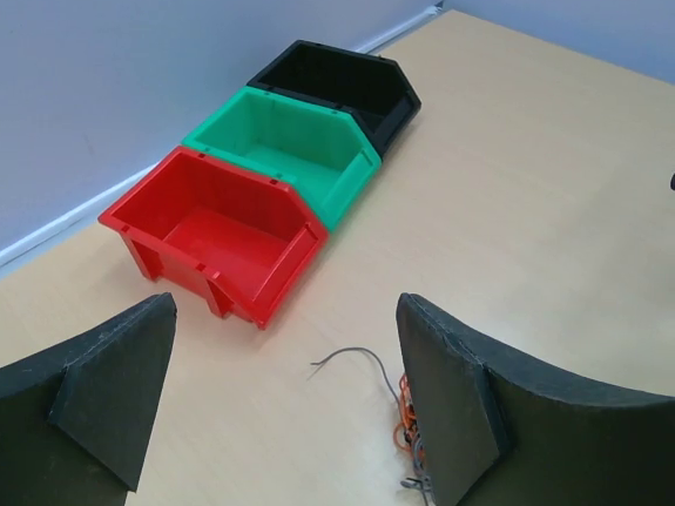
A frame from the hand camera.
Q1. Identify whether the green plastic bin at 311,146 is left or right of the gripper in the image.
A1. right

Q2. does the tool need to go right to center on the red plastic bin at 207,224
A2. no

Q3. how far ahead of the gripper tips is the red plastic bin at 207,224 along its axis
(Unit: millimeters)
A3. 262 mm

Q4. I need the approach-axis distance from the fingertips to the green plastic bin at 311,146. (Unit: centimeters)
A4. 36 cm

